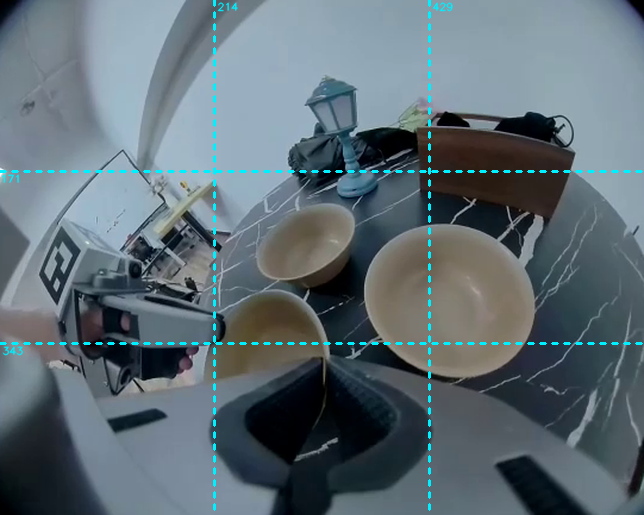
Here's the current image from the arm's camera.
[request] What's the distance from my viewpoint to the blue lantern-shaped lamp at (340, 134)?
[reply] It's 9.6 inches away.
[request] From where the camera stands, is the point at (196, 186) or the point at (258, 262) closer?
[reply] Going with the point at (258, 262).
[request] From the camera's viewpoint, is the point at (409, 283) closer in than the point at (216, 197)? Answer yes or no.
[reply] Yes
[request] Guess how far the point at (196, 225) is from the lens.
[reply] Roughly 58.5 inches from the viewpoint.
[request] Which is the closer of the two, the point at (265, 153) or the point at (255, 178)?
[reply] The point at (265, 153) is in front.
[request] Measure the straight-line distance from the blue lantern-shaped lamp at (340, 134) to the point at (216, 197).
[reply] That's roughly 64.9 inches.
